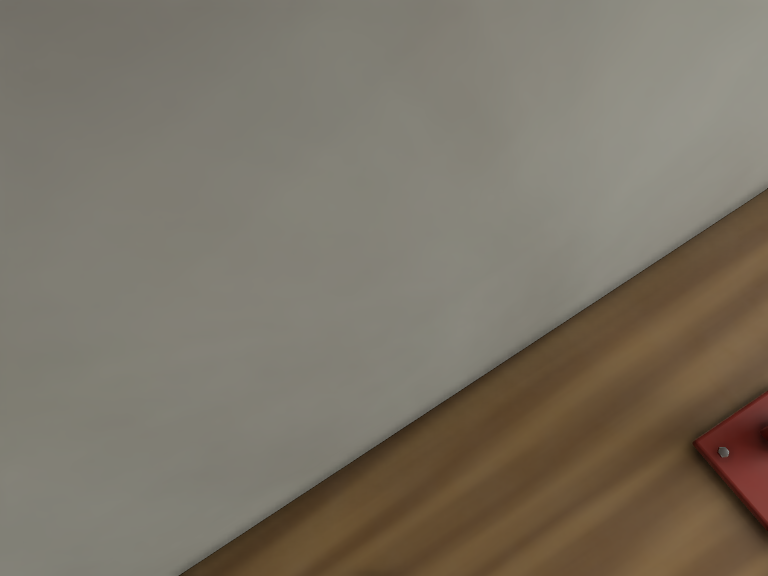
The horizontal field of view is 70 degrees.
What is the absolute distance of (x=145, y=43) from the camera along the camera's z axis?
131 millimetres

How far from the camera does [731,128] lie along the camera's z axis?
39.0 centimetres

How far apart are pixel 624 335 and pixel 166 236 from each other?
50.2 cm

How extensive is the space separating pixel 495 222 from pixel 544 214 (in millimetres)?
46

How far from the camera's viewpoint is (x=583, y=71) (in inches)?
9.34

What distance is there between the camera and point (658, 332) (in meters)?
0.558

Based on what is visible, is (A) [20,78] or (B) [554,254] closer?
(A) [20,78]

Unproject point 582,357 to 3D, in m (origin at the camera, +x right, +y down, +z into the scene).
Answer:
(0.205, 0.072, 0.563)

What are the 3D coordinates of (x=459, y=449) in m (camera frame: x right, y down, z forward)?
(0.076, 0.163, 0.551)

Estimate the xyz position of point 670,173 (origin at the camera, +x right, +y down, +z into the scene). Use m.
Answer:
(0.208, -0.083, 0.396)

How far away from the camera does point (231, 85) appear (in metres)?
0.152

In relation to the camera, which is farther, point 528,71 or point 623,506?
point 623,506

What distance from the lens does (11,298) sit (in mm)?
169

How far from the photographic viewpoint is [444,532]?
1.717ft

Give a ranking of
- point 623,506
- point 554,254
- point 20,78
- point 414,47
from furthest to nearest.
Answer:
point 623,506, point 554,254, point 414,47, point 20,78

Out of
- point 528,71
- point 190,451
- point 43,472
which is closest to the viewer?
point 528,71

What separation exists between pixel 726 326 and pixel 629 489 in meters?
0.193

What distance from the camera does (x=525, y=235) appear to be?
345mm

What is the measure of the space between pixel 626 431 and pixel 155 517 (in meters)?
0.422

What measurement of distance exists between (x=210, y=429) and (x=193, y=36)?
24.3 cm

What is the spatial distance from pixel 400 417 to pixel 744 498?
31.0 cm

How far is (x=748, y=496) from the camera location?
477 mm

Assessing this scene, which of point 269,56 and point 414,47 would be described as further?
point 414,47
